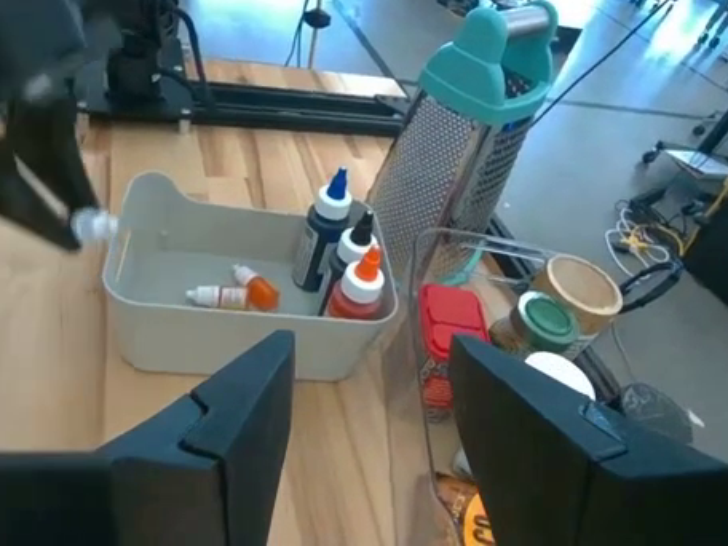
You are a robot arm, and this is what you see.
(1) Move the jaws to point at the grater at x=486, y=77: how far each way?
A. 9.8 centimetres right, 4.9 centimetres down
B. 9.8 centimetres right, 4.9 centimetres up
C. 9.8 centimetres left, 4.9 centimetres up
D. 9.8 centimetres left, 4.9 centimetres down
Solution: B. 9.8 centimetres right, 4.9 centimetres up
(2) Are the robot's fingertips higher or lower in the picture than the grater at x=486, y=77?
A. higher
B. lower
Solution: B. lower
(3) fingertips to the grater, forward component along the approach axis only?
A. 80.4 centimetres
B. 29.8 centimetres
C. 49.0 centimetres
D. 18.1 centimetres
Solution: B. 29.8 centimetres
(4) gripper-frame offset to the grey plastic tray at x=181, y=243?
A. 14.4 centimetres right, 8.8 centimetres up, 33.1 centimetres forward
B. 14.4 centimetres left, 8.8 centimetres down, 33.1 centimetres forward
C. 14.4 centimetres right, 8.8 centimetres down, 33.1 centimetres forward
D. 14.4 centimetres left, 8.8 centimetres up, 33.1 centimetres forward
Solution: B. 14.4 centimetres left, 8.8 centimetres down, 33.1 centimetres forward
